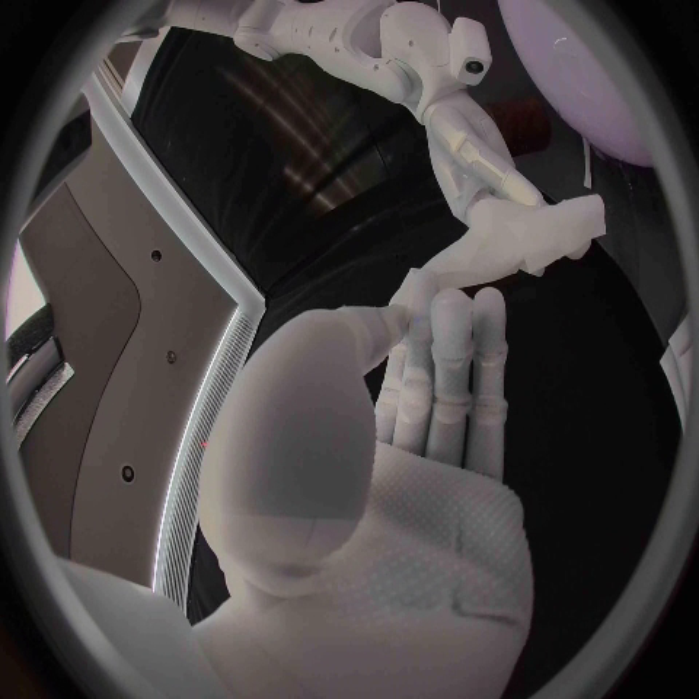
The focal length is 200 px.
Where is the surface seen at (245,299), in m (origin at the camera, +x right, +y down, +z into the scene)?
(-0.865, -0.338, 1.447)

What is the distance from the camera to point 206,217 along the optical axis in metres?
1.13

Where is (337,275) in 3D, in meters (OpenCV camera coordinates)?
(-0.092, -0.364, 1.155)

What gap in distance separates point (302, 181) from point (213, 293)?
2.890 feet

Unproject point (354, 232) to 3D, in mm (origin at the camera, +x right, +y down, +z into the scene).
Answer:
(15, -639, 1236)

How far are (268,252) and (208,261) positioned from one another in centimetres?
45.9

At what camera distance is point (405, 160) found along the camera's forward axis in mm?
917

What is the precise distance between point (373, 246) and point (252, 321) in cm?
106.0

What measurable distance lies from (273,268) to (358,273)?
817mm

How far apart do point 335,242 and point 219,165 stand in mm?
918

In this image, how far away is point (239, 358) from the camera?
1.33m

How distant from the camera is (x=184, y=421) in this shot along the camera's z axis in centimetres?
90.2

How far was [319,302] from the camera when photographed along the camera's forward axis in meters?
1.13

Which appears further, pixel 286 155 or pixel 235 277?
pixel 235 277

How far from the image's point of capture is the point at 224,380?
119.4cm

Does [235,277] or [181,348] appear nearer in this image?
[181,348]

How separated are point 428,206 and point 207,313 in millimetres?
1514

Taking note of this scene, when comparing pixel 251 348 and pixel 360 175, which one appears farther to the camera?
pixel 251 348

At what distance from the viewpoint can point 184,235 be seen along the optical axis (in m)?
1.00

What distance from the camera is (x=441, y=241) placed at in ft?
2.55

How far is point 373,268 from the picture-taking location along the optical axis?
0.98m
